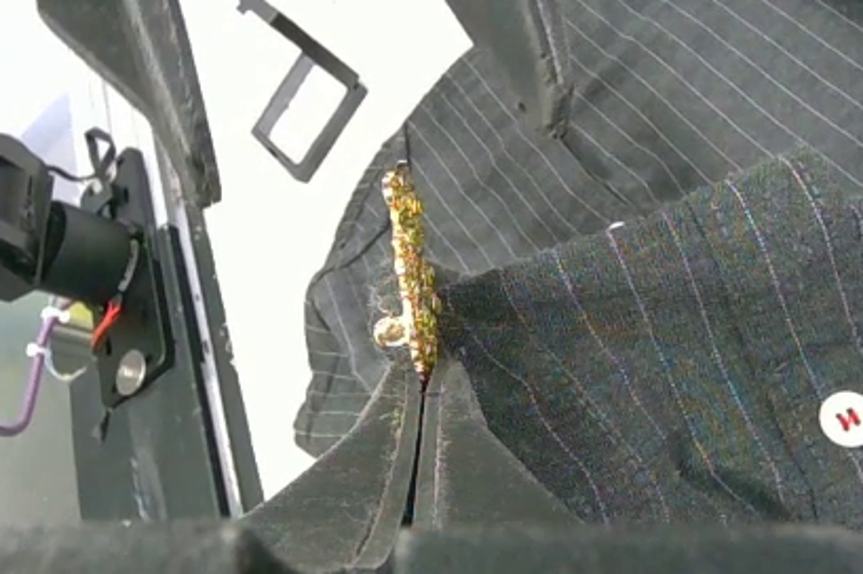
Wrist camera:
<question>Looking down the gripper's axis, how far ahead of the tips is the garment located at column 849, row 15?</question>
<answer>That'd be 8.1 in.</answer>
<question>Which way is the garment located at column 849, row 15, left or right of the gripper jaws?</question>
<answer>For the garment located at column 849, row 15, it's right.</answer>
